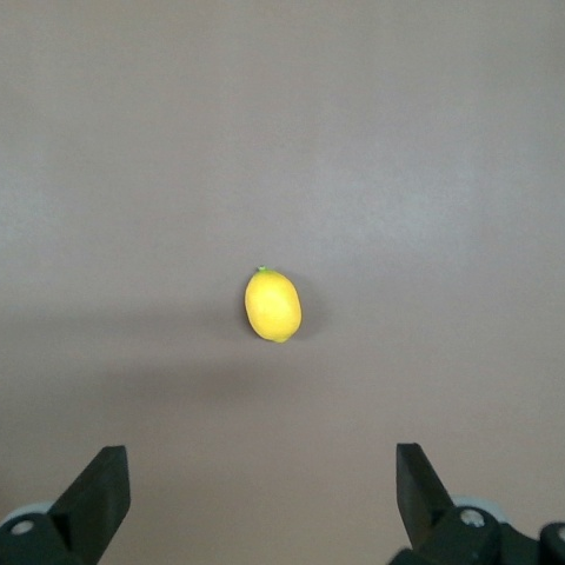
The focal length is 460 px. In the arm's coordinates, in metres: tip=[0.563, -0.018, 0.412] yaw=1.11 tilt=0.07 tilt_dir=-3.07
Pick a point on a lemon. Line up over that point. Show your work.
Lemon: at (273, 306)
Spot straight below the gripper: (292, 317)
Error right in the image ~ -0.021 m
Error up in the image ~ 0.013 m
Image right, in the arm's axes = (cos(yaw), sin(yaw)) = (cos(1.11), sin(1.11)) = (0.445, 0.896)
Image up, in the arm's axes = (-sin(yaw), cos(yaw)) = (-0.896, 0.445)
Move = error right * image right + error up * image up = -0.021 * (0.445, 0.896) + 0.013 * (-0.896, 0.445) = (-0.021, -0.013) m
New position = tip + move = (0.563, -0.018) + (-0.021, -0.013) = (0.542, -0.031) m
Length of the move = sqrt((-0.021)**2 + (-0.013)**2) = 0.025 m
Already lined up (within 0.02 m)? 0.025 >= 0.02, so no
